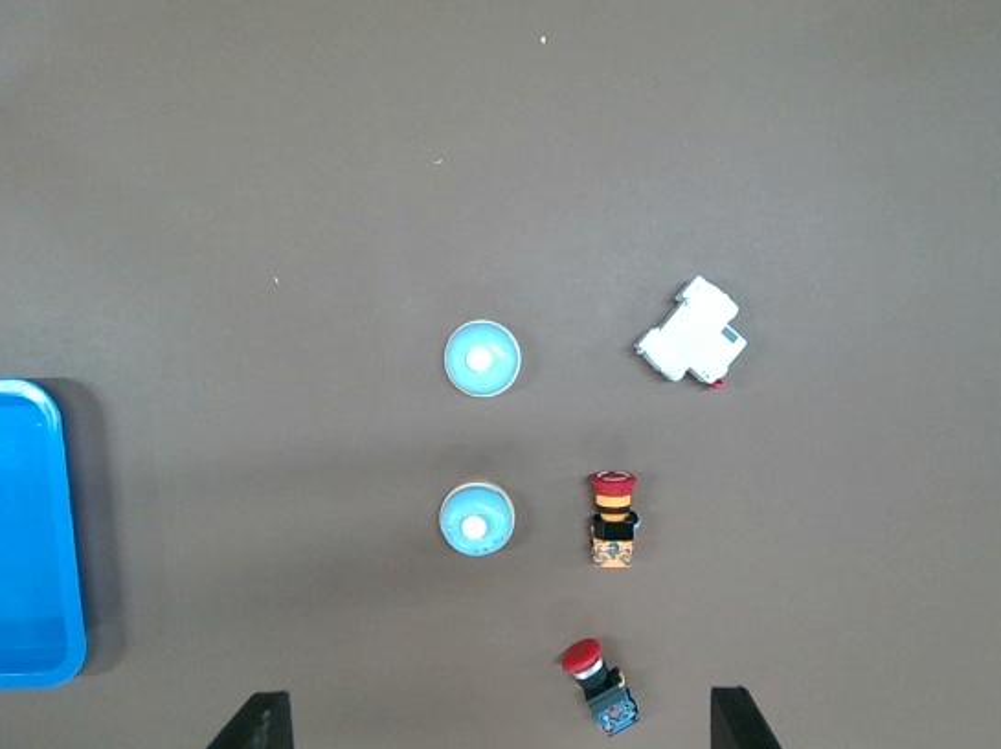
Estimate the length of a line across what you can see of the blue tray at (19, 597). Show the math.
True size ~ 26.0 cm
Opposite edges: (21, 380), (21, 685)
Size in pixels = 685 - 380 = 305 px
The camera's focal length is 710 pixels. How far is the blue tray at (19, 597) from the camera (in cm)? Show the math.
Distance from the camera = focal length * true size / size in pixels = 710 * 26.0 / 305 = 60.5 cm
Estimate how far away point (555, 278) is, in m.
0.592
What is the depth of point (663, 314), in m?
0.596
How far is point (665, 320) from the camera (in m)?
0.564
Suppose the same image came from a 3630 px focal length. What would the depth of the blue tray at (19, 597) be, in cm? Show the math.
Distance from the camera = focal length * true size / size in pixels = 3630 * 26.0 / 305 = 309.4 cm
